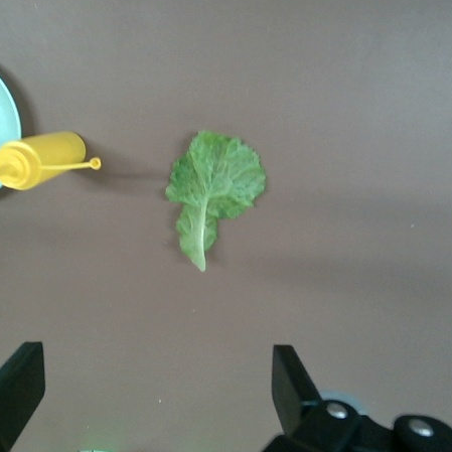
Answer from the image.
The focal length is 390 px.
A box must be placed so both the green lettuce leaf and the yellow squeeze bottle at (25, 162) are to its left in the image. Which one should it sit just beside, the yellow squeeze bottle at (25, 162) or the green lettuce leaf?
the green lettuce leaf

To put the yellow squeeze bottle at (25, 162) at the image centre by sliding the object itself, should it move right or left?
right

